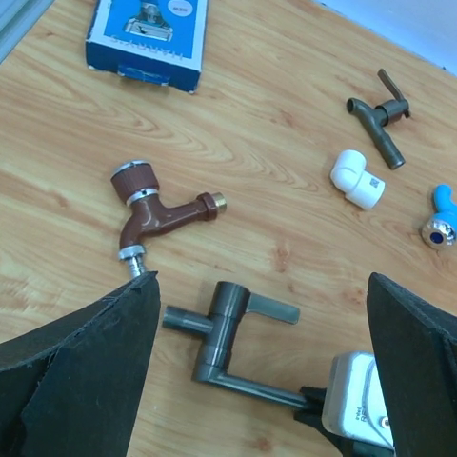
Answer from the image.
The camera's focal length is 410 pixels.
(1) Which way does the blue-handled faucet at 456,222 slide in the picture if it's pulled away from the white elbow fitting, left or right? Return JSON.
Solution: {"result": "right"}
(2) If you scanned the image starting at its left edge, which would you reach last, the white elbow fitting or the blue-handled faucet at 456,222? Return JSON.
Solution: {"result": "the blue-handled faucet"}
(3) Gust hitting the brown faucet at 151,214 on its centre-facing side: would it move left or right in the photo? Return JSON.
Solution: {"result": "left"}
(4) Suppose the brown faucet at 151,214 gets bumped leftward in the photo. Does that move it toward the centre? Return JSON.
Solution: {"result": "no"}
